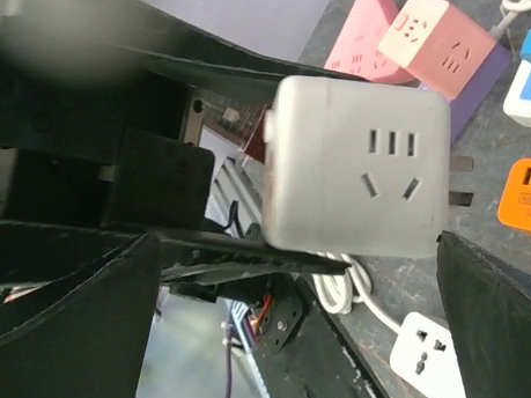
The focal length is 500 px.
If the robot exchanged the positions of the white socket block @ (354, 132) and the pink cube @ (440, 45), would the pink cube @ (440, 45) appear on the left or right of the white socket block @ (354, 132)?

left

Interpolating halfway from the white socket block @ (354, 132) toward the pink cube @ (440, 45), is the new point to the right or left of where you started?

right

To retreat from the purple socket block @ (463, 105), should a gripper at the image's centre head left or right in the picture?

left

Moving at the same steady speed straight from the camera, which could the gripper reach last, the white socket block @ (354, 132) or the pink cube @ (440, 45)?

the pink cube

